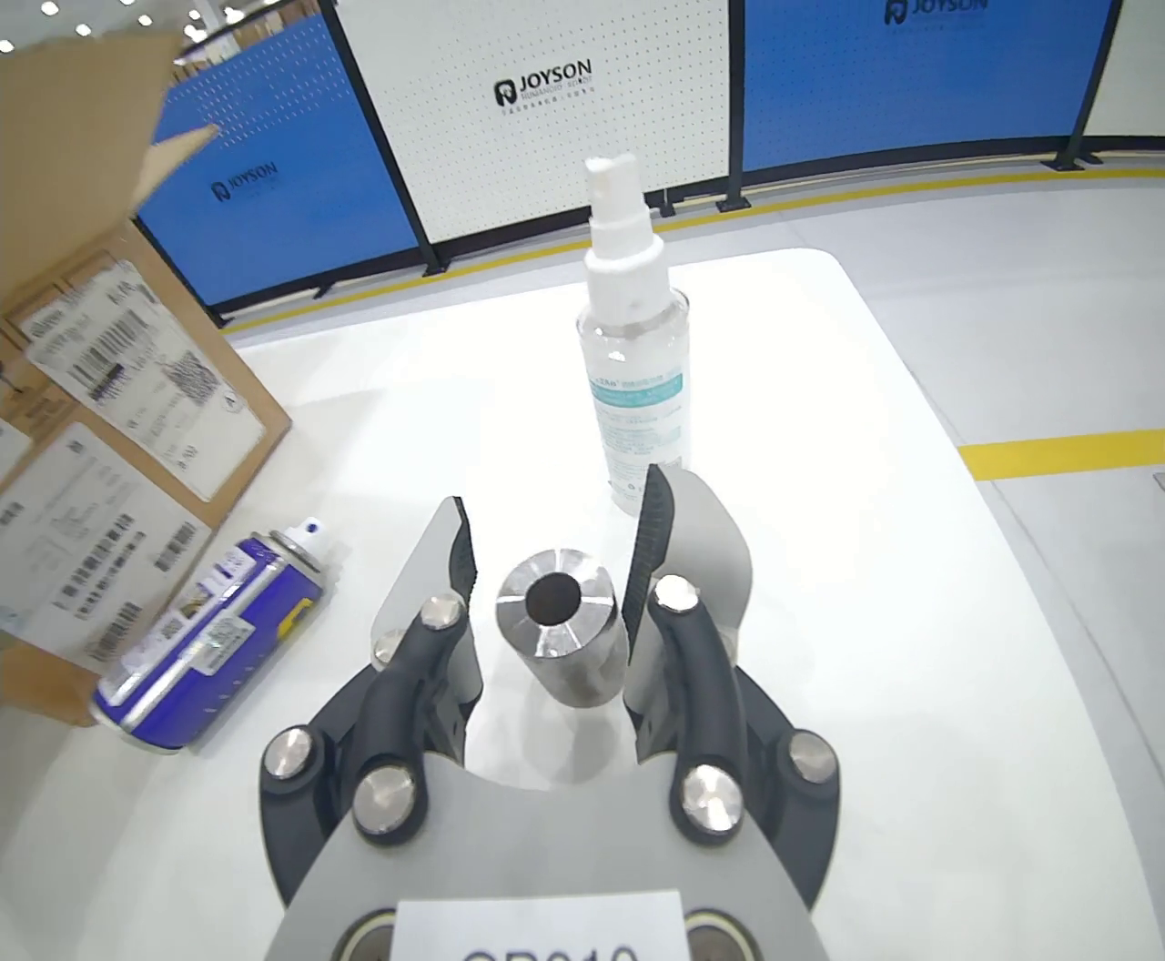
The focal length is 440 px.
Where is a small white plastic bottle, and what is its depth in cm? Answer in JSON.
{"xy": [633, 325], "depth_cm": 14.8}
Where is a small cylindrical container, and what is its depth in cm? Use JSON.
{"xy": [224, 625], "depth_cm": 18.2}
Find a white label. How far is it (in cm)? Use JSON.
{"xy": [106, 341], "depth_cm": 22.1}
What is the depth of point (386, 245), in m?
2.295
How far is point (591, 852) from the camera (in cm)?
5.1
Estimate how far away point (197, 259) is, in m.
2.289
